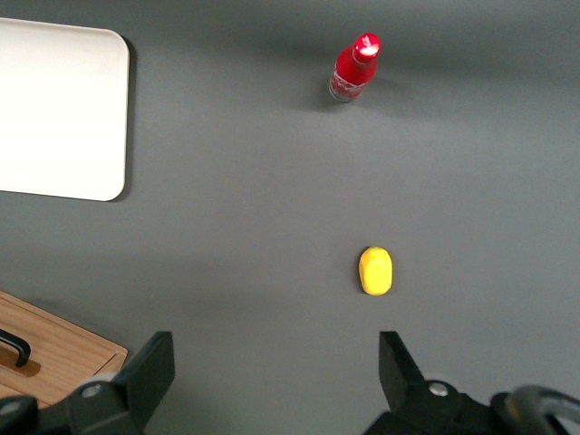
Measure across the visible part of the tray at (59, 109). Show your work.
Actual size ~ 26.9 cm
Edge pixels: (59, 195), (65, 25)
Size in the image = sqrt((65 - 59)**2 + (195 - 25)**2) = 170 px
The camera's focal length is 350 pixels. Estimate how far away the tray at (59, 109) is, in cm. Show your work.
Depth = focal length * actual size / size in the image = 350 * 26.9 / 170 = 55.4 cm
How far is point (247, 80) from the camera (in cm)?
55.2
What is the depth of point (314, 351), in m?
0.62
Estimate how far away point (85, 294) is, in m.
0.60
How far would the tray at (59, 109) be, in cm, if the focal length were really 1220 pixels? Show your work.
Depth = focal length * actual size / size in the image = 1220 * 26.9 / 170 = 193.0 cm
